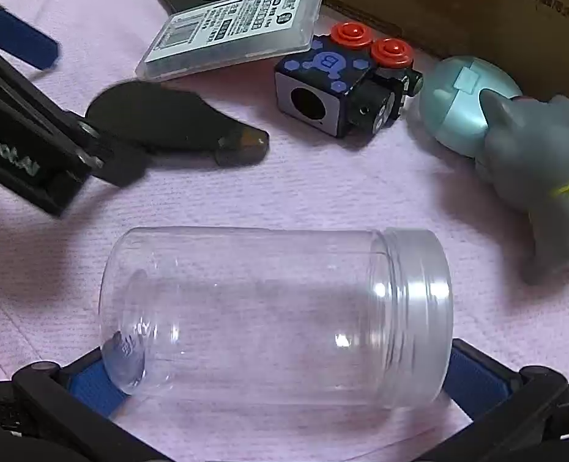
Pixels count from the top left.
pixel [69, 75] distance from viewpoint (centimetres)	23
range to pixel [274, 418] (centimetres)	14
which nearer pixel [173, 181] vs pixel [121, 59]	pixel [173, 181]
